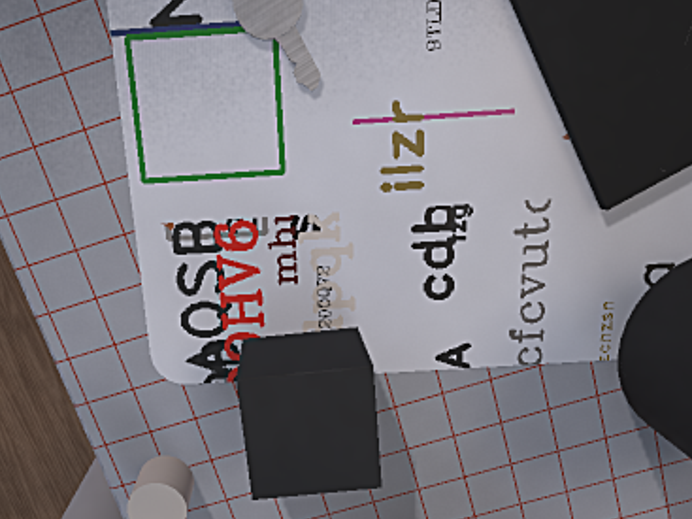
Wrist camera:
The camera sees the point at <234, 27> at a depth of 226 mm.
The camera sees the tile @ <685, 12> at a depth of 235 mm.
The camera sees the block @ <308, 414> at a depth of 207 mm.
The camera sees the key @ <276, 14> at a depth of 224 mm.
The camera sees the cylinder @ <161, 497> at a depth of 231 mm.
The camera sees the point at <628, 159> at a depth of 242 mm.
